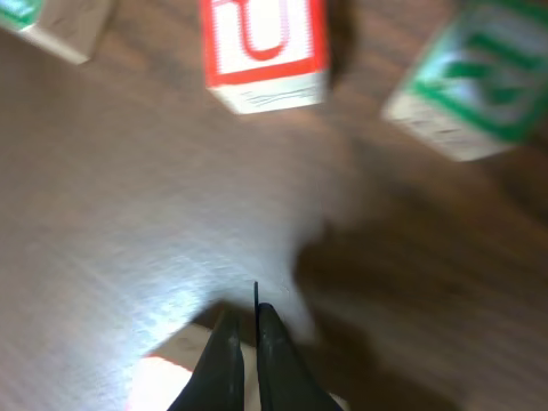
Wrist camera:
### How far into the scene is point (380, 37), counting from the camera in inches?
The z-distance from the camera to point (380, 37) is 4.8 in.

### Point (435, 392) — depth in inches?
From the viewpoint of this photo, point (435, 392) is 4.7 in away.

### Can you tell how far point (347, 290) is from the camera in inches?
Relative to the camera, point (347, 290) sits at a depth of 4.9 in.

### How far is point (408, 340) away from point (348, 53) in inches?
Taking depth into account, point (408, 340) and point (348, 53) are 3.7 in apart.

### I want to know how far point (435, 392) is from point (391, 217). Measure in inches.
A straight line from point (435, 392) to point (391, 217) would be 2.2 in long.

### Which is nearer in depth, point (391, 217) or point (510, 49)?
The nearer to the camera, of point (391, 217) and point (510, 49), is point (510, 49).

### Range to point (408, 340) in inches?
The z-distance from the camera to point (408, 340) is 4.8 in.

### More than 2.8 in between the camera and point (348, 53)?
Yes

